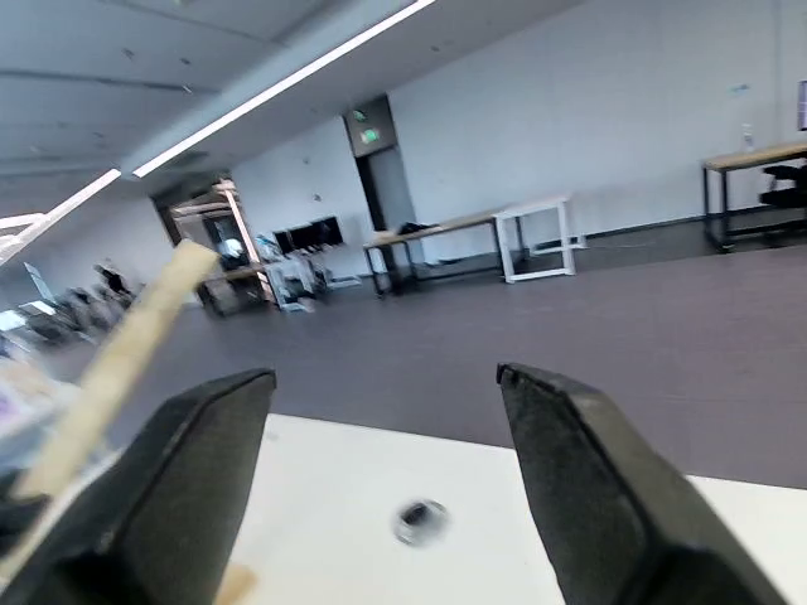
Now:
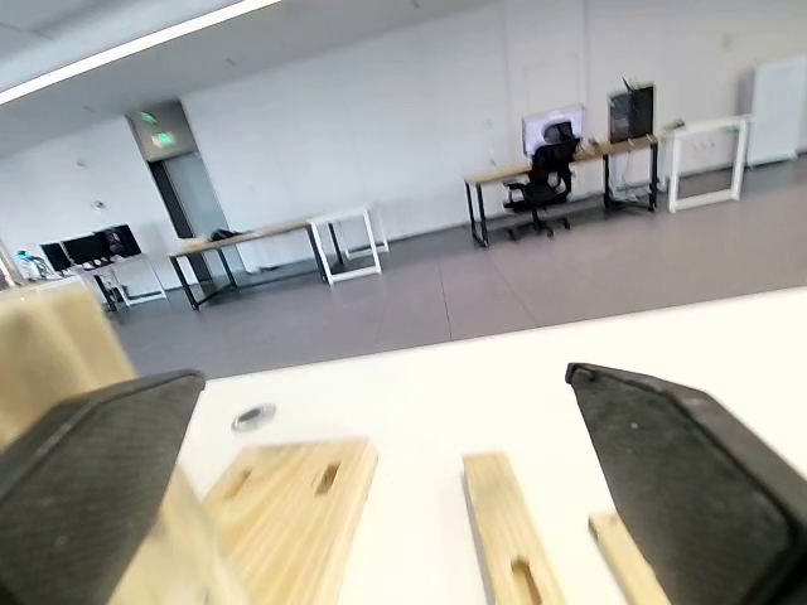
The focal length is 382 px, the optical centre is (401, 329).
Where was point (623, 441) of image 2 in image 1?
on the gripper
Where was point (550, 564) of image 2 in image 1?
out of view
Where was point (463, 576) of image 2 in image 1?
out of view
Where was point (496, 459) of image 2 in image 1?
out of view
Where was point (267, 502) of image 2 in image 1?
out of view
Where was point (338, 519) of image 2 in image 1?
out of view
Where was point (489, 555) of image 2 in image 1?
out of view
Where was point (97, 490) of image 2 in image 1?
on the gripper
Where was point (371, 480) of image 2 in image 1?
out of view
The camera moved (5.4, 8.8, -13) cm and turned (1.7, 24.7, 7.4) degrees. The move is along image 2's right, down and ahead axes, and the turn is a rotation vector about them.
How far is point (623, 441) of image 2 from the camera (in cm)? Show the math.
In image 1: it moves with the camera, so can't triangulate
Depth ≈ 7.8 cm
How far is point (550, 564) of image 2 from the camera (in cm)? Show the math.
In image 1: out of view, so can't triangulate
Depth ≈ 23.1 cm
